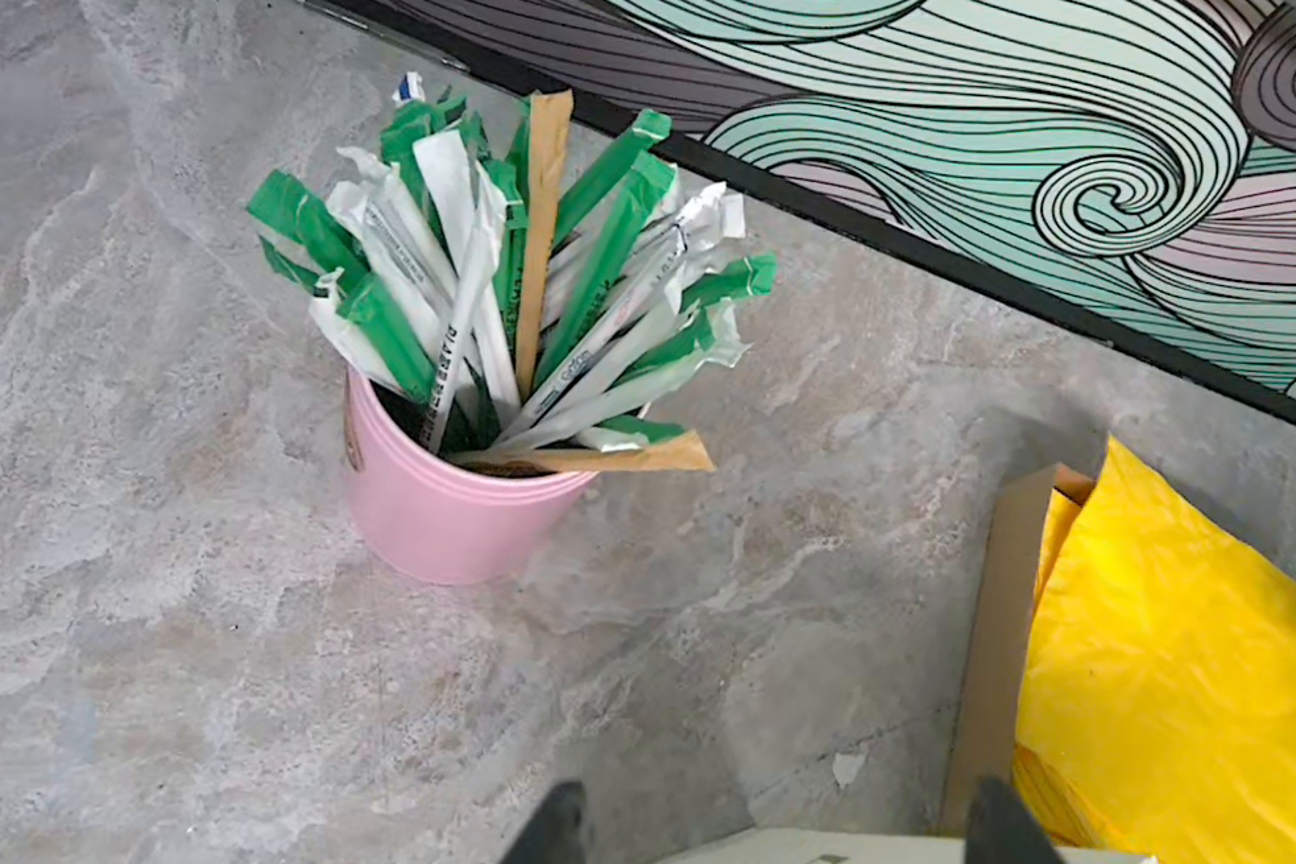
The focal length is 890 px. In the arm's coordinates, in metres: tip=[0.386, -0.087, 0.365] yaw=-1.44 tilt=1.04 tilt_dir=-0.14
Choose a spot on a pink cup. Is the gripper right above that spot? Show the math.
Pink cup: at (450, 524)
Spot straight below the gripper: (436, 834)
Error right in the picture ≈ -0.022 m
Error up in the picture ≈ 0.095 m
Picture right, in the arm's axes = (cos(yaw), sin(yaw)) = (cos(-1.44), sin(-1.44)) = (0.130, -0.991)
Picture up, in the arm's axes = (-sin(yaw), cos(yaw)) = (0.991, 0.130)
Move = error right × picture right + error up × picture up = -0.022 × (0.130, -0.991) + 0.095 × (0.991, 0.130) = (0.091, 0.034) m
Target = tip + move = (0.386, -0.087) + (0.091, 0.034) = (0.477, -0.053) m
Distance to move = √(0.091² + 0.034²) = 0.097 m
Lined up (within 0.02 m)? 0.097 ≥ 0.02, so no
